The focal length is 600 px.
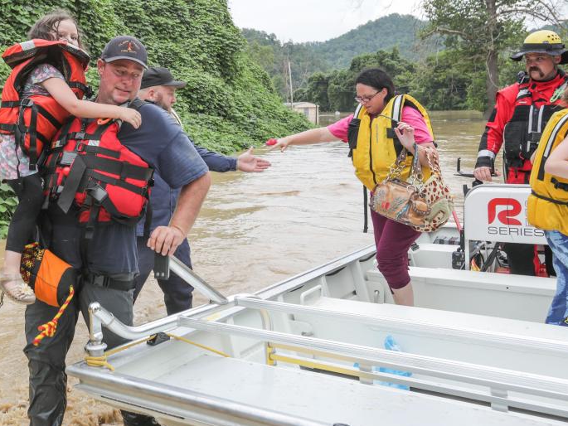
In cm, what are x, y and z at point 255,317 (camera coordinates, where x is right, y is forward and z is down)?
(-15, 318, 55)

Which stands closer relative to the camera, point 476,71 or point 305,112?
point 476,71

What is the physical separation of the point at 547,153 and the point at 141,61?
2.05 metres

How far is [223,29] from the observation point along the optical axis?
79.4 feet

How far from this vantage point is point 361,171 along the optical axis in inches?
140

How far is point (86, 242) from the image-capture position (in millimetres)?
2307

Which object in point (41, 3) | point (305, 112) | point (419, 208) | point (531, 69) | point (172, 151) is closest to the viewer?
point (172, 151)

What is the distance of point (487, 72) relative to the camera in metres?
15.0

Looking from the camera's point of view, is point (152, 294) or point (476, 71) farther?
point (476, 71)

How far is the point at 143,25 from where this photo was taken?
19.8 metres

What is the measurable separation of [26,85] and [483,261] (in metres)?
3.50

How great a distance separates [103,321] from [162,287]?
136cm

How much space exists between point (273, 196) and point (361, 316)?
31.4ft

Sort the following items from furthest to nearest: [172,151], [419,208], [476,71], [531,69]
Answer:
[476,71] > [531,69] > [419,208] > [172,151]

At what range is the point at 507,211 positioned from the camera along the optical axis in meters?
3.92

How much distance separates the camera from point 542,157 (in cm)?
311

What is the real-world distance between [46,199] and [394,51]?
66019 millimetres

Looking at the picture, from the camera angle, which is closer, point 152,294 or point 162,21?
point 152,294

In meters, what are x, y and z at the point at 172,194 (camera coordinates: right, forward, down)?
(-0.65, 3.49, -0.11)

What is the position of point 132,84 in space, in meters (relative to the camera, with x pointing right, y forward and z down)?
(-0.62, 2.40, -0.52)

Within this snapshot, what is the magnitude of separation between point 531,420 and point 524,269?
235 centimetres

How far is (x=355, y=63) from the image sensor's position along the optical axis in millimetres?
67845

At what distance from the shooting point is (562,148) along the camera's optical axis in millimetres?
2904
